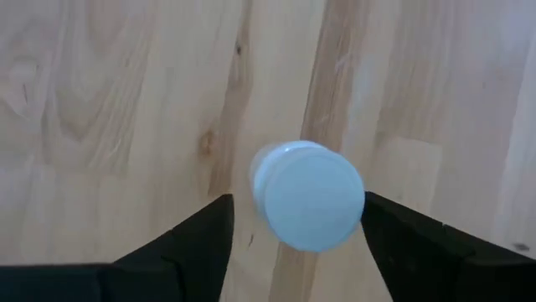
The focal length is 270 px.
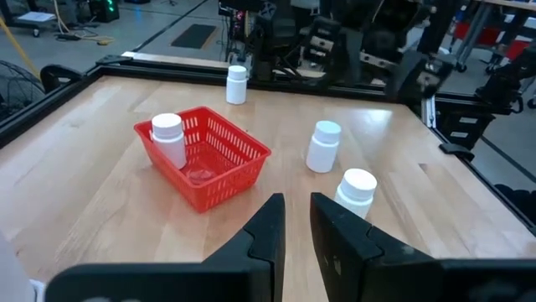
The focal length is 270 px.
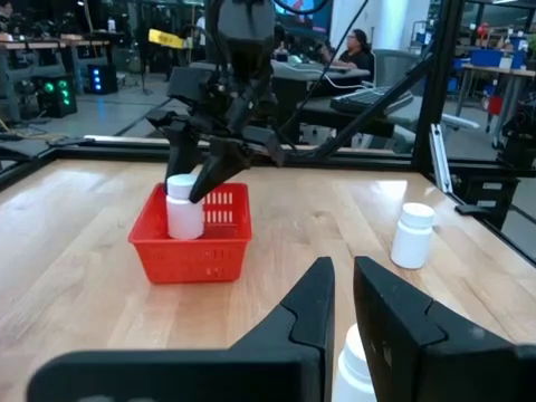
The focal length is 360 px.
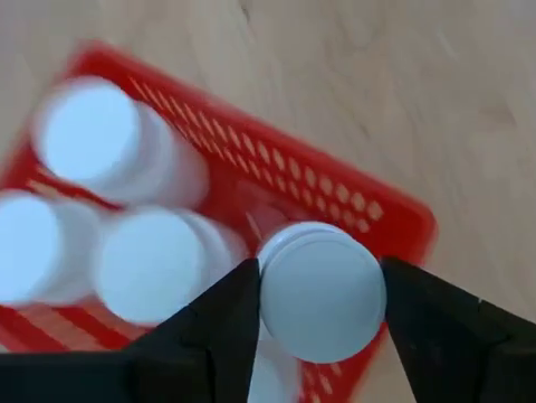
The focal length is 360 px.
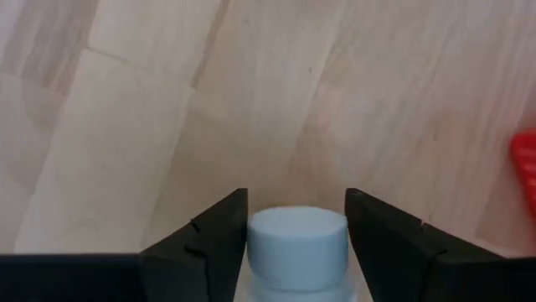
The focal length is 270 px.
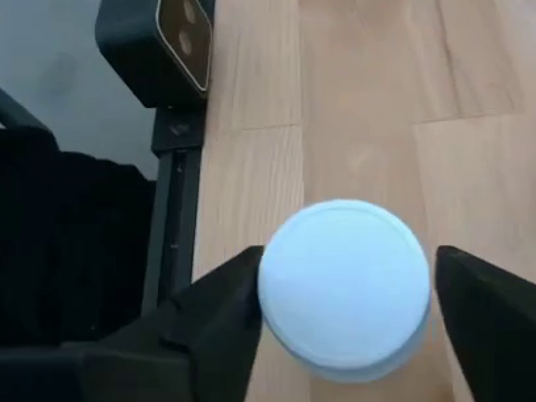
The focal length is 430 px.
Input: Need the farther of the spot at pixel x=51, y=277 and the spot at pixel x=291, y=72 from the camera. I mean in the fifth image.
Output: spot at pixel x=291, y=72
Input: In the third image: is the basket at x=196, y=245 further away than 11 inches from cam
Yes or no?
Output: Yes
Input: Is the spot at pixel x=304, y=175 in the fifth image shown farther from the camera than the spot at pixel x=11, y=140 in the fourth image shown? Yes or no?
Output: No
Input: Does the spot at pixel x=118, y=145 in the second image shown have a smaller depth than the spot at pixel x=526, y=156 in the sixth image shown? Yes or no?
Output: No
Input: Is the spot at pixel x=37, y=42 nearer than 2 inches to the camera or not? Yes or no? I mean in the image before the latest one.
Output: No
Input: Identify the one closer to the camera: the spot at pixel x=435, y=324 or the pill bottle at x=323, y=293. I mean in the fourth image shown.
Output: spot at pixel x=435, y=324
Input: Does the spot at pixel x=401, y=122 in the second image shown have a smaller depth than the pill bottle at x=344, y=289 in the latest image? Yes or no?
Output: No
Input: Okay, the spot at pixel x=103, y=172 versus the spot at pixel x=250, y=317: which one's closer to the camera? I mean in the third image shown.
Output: spot at pixel x=250, y=317
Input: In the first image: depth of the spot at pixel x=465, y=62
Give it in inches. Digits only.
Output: 7.5
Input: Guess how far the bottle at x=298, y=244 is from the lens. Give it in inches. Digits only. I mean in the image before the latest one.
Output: 3.2
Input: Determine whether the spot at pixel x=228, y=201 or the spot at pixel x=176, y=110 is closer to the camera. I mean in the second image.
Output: spot at pixel x=228, y=201
